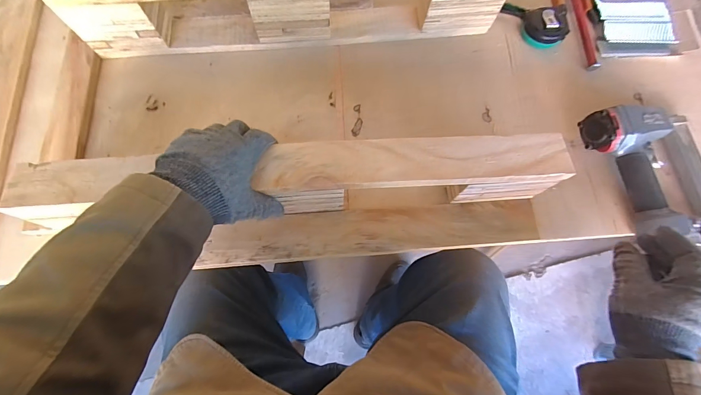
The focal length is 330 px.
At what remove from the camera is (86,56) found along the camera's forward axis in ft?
1.73

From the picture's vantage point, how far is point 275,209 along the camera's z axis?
15.36 inches

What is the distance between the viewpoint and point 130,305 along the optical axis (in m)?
0.26

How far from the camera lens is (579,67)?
0.56 meters

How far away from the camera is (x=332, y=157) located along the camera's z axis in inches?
15.56

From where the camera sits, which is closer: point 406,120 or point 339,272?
point 406,120

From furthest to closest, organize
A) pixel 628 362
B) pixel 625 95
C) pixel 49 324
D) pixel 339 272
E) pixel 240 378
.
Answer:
pixel 339 272 > pixel 625 95 > pixel 240 378 > pixel 628 362 > pixel 49 324

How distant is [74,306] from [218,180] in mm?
150

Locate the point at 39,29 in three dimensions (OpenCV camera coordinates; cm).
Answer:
(-53.1, -28.6, 55.4)

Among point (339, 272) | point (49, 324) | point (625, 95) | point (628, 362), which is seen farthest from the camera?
point (339, 272)

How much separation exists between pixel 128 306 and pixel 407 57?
0.52 meters

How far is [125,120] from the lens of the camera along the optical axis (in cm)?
51.4

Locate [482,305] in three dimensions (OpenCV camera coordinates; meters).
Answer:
(0.203, 0.166, 0.525)

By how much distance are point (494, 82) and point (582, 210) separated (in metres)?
0.24

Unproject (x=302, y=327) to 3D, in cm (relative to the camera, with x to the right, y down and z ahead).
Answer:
(-12.4, 33.1, 85.7)

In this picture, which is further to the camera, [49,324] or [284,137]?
[284,137]

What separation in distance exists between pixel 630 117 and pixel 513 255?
26.14 inches

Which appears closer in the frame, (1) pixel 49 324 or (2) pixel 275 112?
(1) pixel 49 324

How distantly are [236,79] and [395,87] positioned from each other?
26.1 cm

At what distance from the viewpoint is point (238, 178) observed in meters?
0.34

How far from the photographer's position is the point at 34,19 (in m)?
0.56

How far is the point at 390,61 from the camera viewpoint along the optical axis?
563 mm

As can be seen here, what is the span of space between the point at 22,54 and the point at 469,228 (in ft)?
2.52
